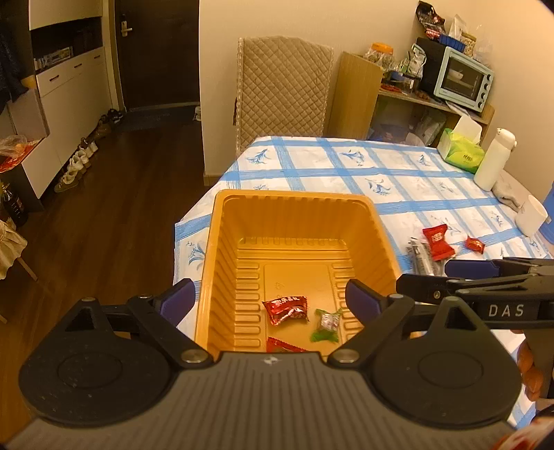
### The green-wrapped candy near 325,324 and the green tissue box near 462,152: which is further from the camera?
The green tissue box.

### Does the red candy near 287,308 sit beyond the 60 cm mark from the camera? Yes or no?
No.

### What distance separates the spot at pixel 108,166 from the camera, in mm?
1753 mm.

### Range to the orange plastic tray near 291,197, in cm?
33.9 cm.

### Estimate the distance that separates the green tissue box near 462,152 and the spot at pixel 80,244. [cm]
181.6 cm.

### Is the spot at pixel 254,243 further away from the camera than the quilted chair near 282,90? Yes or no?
No.

